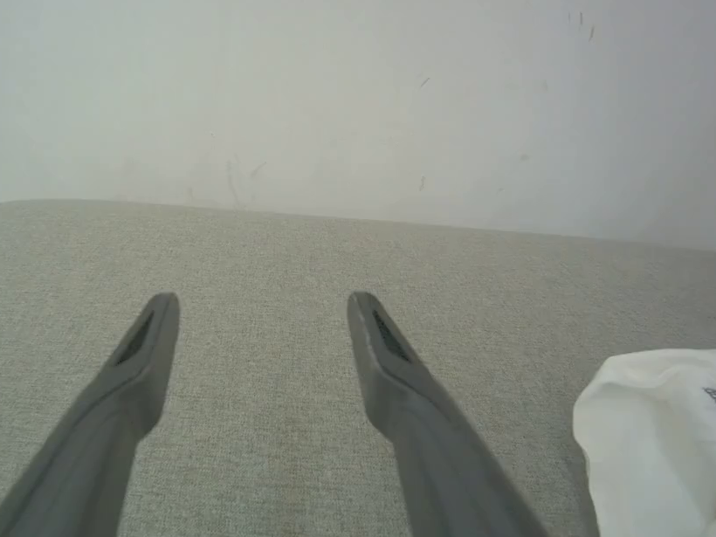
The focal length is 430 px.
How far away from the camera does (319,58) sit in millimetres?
553

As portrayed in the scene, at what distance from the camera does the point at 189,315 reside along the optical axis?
0.289 m

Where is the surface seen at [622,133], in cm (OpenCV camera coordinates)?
(36.0, -18.7, 65.1)

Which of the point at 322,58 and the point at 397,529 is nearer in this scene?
the point at 397,529

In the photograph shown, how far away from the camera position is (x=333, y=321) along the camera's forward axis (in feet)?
1.017

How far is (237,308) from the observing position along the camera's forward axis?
0.304 metres

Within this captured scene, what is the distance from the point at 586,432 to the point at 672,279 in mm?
308

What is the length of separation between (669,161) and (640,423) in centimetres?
60.3

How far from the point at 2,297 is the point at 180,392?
17.3 centimetres

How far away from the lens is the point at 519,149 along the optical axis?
64.7cm

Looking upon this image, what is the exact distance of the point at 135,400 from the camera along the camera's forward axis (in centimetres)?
7.3

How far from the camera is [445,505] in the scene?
0.066 m

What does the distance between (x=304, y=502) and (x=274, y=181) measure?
504mm

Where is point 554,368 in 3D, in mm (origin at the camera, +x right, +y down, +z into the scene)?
(126, 66, 303)

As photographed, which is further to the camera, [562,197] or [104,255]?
[562,197]

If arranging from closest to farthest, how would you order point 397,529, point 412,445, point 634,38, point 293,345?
point 412,445, point 397,529, point 293,345, point 634,38

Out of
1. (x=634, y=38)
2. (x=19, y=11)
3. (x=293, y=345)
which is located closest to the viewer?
(x=293, y=345)

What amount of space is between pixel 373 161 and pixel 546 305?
1.121 ft

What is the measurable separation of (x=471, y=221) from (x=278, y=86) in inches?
13.79

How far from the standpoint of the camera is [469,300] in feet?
1.194

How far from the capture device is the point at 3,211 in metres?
0.394

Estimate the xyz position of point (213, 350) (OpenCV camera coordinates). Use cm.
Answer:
(-9.3, 5.3, 26.2)
